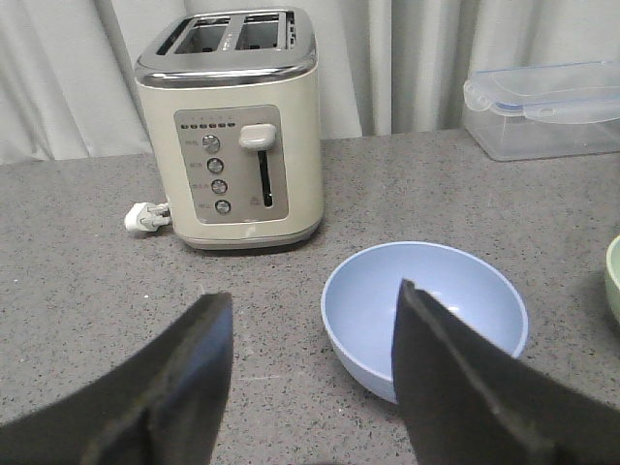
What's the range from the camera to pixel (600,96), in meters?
Maybe 0.548 meters.

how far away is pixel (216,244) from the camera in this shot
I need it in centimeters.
44.7 centimeters, roughly.

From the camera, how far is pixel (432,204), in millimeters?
518 millimeters from the camera.

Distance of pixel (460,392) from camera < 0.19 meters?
yep

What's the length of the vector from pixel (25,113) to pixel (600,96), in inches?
Just about 28.3 inches.

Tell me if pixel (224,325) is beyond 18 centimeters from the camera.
nope

